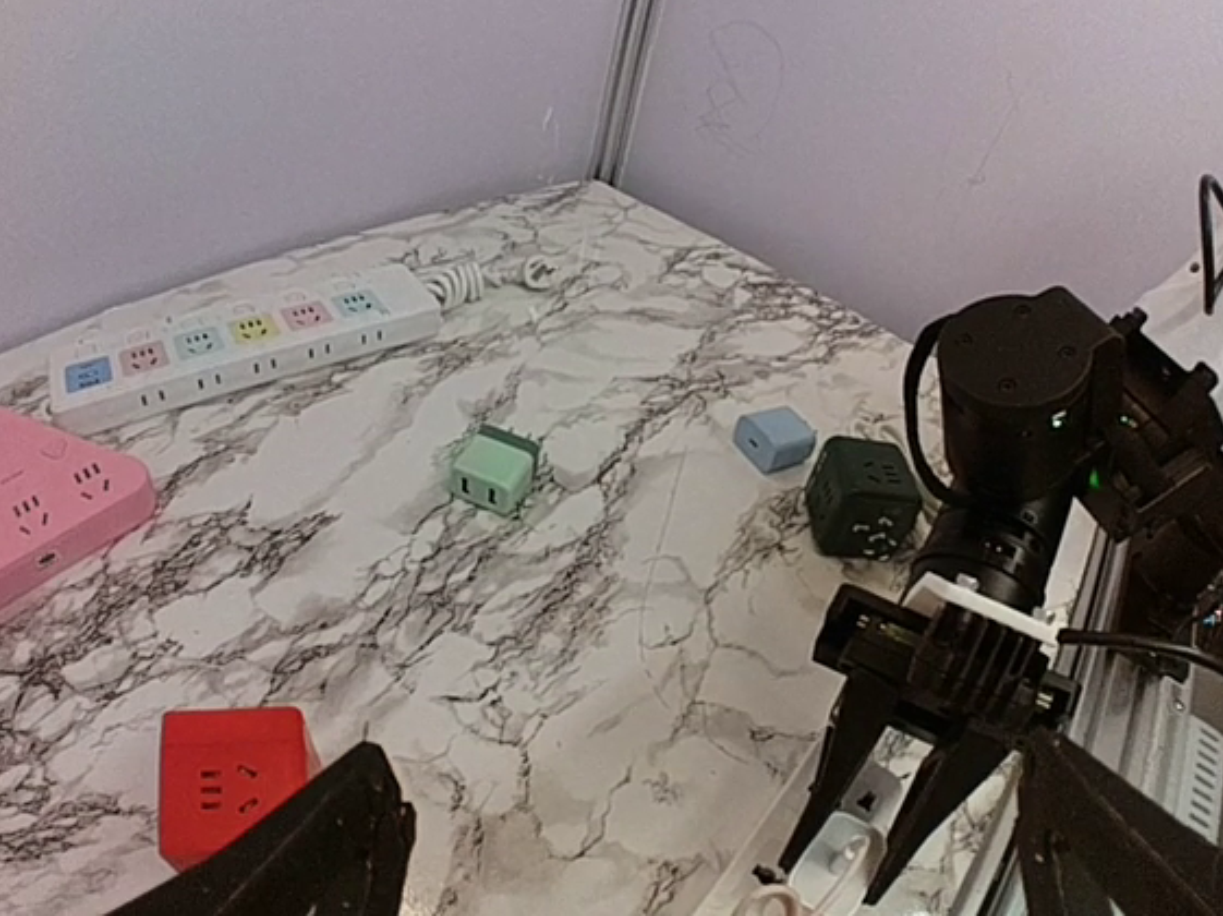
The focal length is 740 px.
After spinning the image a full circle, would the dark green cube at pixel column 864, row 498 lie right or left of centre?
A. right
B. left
A
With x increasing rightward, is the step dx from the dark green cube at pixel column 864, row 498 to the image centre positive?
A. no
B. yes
A
